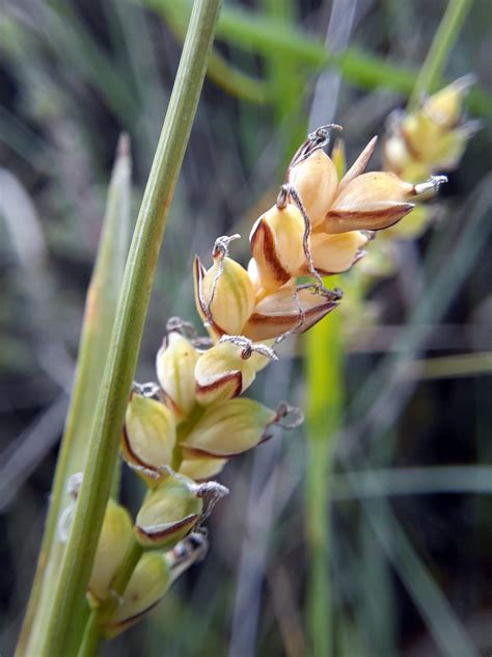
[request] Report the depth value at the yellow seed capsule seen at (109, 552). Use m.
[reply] Approx. 0.037 m
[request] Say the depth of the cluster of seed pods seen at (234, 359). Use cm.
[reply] Approx. 3.5 cm
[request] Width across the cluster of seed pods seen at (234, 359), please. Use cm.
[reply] Approx. 0.6 cm
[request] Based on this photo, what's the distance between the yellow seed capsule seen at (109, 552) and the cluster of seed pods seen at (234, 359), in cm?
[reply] Approx. 0.9 cm
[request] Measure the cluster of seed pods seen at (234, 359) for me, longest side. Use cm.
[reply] Approx. 2.0 cm
